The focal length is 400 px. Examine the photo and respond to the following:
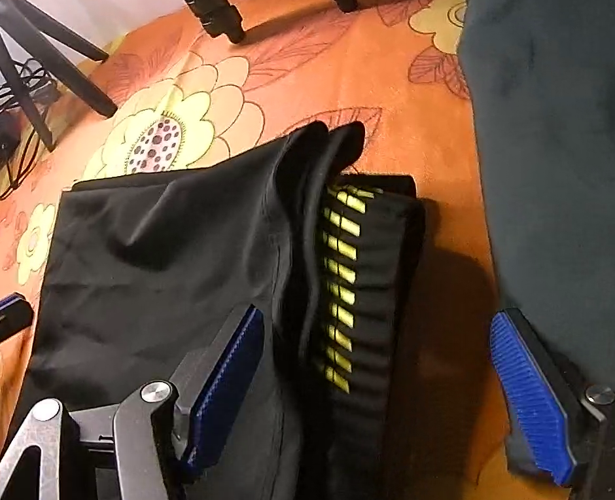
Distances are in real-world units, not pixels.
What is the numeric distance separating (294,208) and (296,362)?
0.048 m

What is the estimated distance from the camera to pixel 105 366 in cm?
19.2

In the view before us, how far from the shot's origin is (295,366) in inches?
4.70

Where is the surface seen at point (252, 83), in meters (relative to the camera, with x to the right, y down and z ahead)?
(-0.036, -0.100, 0.231)

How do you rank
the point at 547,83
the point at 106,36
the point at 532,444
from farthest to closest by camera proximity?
1. the point at 106,36
2. the point at 547,83
3. the point at 532,444

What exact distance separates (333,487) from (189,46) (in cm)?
31.3

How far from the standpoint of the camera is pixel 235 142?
0.217 m

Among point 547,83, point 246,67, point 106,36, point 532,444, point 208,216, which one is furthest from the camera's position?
point 106,36

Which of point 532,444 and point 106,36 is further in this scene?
point 106,36

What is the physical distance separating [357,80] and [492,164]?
10.6cm

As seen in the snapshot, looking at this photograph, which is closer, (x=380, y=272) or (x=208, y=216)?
(x=380, y=272)

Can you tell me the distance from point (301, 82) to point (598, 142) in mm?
163

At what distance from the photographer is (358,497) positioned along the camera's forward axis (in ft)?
0.339

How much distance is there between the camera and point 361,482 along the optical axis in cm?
10.4

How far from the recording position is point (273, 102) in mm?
216

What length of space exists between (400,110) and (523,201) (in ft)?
0.301

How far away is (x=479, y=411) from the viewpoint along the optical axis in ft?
0.397

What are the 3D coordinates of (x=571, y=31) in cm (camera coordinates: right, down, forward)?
(9.2, -7.7, 10.5)

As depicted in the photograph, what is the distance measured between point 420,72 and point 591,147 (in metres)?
0.109

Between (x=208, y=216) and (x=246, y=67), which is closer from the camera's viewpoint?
(x=208, y=216)

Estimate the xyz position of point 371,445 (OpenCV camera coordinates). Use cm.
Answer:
(1.6, 5.6, 10.5)

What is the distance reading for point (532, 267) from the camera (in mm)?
99

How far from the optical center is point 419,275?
147 millimetres
